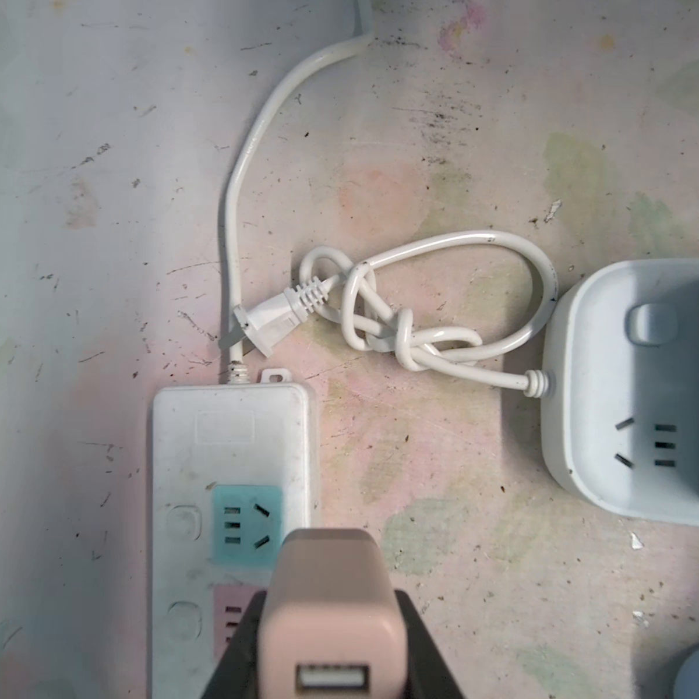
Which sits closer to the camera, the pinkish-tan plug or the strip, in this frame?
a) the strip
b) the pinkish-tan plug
b) the pinkish-tan plug
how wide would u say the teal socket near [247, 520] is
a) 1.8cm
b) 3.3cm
b) 3.3cm
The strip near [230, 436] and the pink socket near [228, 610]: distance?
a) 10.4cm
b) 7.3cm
b) 7.3cm
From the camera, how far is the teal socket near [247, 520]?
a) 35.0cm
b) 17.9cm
b) 17.9cm
